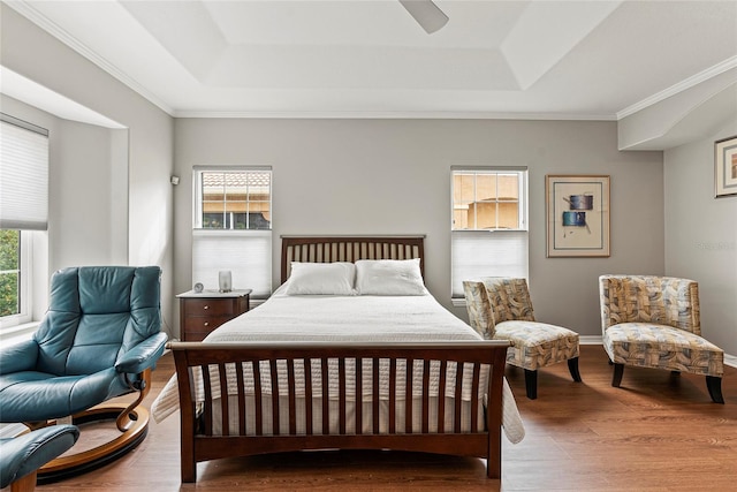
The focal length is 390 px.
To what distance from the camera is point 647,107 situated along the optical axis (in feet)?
13.2

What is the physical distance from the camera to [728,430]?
8.23 feet

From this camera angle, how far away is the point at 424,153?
4426 mm

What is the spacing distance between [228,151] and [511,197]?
3.34m

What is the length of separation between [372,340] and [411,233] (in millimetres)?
2498

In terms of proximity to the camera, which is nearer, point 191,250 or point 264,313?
point 264,313

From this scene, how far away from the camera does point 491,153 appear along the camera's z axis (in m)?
4.45

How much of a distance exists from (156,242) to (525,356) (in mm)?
3706

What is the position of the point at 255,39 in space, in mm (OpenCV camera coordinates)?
(-972, -1766, 3305)

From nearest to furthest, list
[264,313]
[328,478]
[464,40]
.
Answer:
1. [328,478]
2. [264,313]
3. [464,40]

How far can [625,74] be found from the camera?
3.38 m

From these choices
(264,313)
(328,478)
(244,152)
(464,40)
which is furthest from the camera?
(244,152)

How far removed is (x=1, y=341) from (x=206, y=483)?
2.09 metres

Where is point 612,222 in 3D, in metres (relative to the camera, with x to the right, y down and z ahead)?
(2.83, -0.27, 4.48)

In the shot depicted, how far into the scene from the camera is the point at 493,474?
6.52ft

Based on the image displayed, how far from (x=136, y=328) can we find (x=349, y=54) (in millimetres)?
2790

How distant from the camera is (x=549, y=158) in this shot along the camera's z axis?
14.6ft

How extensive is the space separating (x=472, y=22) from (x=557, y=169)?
2135 millimetres

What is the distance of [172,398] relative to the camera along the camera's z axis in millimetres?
1976

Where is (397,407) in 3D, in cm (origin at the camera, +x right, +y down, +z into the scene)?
(16, 86, 205)

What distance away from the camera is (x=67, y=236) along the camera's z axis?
11.0 ft

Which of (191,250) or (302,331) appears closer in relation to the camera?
(302,331)

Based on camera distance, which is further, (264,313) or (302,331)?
(264,313)
